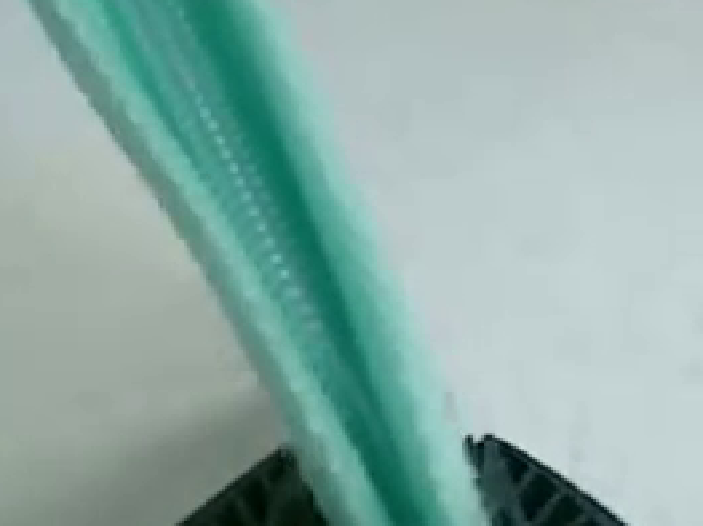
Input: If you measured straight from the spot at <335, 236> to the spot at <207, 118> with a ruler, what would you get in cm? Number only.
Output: 1.5
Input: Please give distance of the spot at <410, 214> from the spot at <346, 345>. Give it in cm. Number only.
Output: 21.3
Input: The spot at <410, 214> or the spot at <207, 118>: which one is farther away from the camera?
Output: spot at <410, 214>
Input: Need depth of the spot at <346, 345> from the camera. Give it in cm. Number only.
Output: 11.3
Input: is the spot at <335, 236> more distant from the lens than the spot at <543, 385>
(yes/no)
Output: no
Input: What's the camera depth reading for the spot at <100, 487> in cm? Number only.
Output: 27.9
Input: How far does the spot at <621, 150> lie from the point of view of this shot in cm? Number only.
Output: 33.4
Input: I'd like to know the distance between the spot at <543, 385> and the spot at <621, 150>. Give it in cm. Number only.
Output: 7.9
